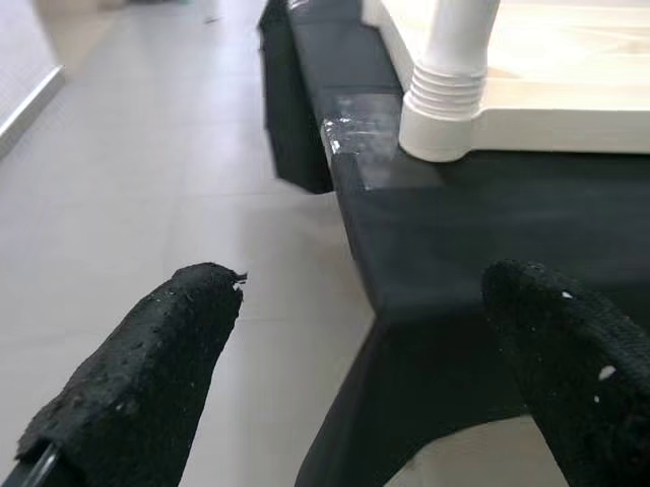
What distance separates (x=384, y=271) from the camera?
0.748 ft

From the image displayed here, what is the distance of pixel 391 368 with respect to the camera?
220 millimetres

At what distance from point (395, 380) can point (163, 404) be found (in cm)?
17.9

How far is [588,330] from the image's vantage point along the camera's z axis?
6.8cm

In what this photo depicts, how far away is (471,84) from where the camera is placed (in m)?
0.269

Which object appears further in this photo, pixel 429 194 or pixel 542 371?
pixel 429 194

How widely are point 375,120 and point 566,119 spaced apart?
0.480ft

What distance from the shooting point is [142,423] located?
0.060m

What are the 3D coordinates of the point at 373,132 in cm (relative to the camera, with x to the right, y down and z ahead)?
(3.8, -9.1, 34.3)

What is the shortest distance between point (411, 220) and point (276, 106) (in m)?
0.752

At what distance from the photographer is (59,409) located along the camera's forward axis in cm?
5.5

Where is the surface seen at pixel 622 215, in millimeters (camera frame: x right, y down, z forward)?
(193, -17, 269)

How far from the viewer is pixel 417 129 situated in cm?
29.9

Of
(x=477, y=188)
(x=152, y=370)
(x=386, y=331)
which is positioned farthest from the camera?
(x=477, y=188)

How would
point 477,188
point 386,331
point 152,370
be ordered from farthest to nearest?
point 477,188
point 386,331
point 152,370

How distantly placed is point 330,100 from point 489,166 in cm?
16.4

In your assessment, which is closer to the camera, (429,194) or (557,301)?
(557,301)

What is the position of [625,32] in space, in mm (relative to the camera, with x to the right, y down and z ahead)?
(317, -223, 439)

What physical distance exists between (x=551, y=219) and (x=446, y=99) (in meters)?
0.105

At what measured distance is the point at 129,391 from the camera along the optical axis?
0.191 ft

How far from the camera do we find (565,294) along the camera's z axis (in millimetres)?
77

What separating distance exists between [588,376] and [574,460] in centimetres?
1.5

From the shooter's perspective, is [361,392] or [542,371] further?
[361,392]
